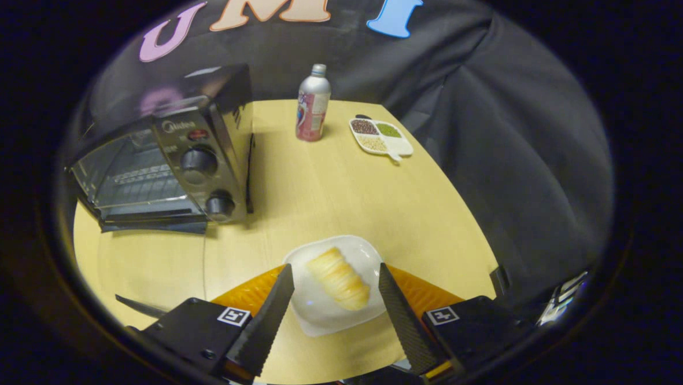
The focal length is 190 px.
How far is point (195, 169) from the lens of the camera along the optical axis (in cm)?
12.4

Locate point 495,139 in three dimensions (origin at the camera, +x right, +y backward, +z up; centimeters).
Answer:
(58.4, -51.3, 23.4)

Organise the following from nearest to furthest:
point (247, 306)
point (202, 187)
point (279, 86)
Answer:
point (247, 306) → point (202, 187) → point (279, 86)

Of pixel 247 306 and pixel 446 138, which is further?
pixel 446 138

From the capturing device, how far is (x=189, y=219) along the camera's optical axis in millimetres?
200

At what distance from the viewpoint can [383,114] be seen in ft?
1.906

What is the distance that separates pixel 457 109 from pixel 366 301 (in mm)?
849

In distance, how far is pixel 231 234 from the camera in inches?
9.37

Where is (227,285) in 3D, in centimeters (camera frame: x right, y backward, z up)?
(-15.3, -19.1, -14.1)

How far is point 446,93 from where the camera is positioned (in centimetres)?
64.0

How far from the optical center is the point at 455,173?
739mm

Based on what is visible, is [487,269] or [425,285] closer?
[425,285]

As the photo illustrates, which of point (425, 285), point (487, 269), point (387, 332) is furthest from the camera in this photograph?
point (487, 269)

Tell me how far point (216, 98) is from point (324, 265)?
0.238m

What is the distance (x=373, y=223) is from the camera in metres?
0.300

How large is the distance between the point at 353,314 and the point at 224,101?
0.310 m

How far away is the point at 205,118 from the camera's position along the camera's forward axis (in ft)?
0.348

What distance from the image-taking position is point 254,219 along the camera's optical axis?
26.2 centimetres

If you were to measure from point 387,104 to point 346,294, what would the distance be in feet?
2.455

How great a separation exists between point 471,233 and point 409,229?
165 millimetres

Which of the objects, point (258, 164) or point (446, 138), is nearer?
point (258, 164)

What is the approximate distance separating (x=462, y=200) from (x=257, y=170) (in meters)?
0.449

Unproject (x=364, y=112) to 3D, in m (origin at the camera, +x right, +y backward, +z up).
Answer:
(0.073, -0.559, 0.298)
